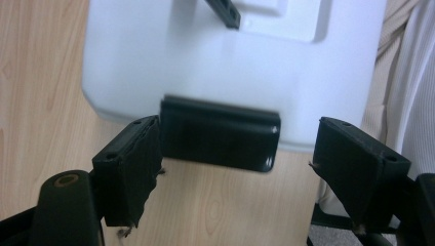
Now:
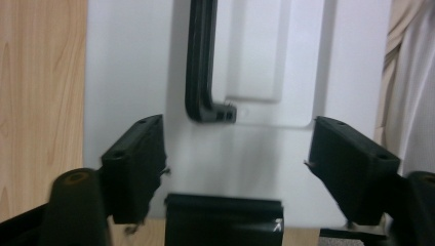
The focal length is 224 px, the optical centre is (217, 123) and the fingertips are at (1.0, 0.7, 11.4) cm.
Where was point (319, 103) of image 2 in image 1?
[323, 19]
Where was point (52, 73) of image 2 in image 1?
[61, 18]
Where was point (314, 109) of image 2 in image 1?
[318, 25]
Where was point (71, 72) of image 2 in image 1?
[79, 19]
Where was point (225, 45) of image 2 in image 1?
out of view
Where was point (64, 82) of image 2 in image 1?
[71, 28]
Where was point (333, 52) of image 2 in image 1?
out of view
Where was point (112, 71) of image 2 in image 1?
out of view
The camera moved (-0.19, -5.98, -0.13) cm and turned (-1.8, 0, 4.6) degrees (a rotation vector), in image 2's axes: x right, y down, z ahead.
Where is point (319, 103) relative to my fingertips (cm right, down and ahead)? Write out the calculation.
In image 1: (323, 19)
Lens distortion: small
Corrected for the turn = (323, 19) rotated by (1.8, 0, -4.6) degrees = (316, 2)
Parallax in y = 2 - 103 = -101 px
Pixels from centre = 2 - 123 = -121 px
Depth = (focal length * move down - pixels from centre * move ahead) / parallax = (224 * (-5.98) - (-121) * (-0.13)) / (-101) = (-1339.52 - 15.73) / (-101) = -1355.25 / (-101) = 13.4 cm
Right of the camera = (x - centre x) * depth / focal length = (319 - 217) * 13.4 / 224 = 6.1 cm
Down from the camera = (y - centre y) * depth / focal length = (103 - 123) * 13.4 / 224 = -1.2 cm
Offset = (right, down, depth) - fingertips = (6.1, -1.2, 13.4) - (1.0, 0.7, 11.4) = (5.1, -1.9, 2.0) cm
Between the fingers? no
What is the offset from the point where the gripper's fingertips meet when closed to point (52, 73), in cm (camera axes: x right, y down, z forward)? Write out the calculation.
In image 1: (61, 18)
Lens distortion: small
Corrected for the turn = (61, 18) rotated by (1.8, 0, -4.6) degrees = (50, 22)
Parallax in y = 22 - 73 = -51 px
Pixels from centre = 22 - 123 = -101 px
Depth = (focal length * move down - pixels from centre * move ahead) / parallax = (224 * (-5.98) - (-101) * (-0.13)) / (-51) = (-1339.52 - 13.13) / (-51) = -1352.65 / (-51) = 26.5 cm
Right of the camera ~ -19.8 cm
Down from the camera ~ -6.0 cm
Offset = (right, down, depth) - fingertips = (-19.8, -6.0, 26.5) - (1.0, 0.7, 11.4) = (-20.8, -6.7, 15.1) cm
Between the fingers? no
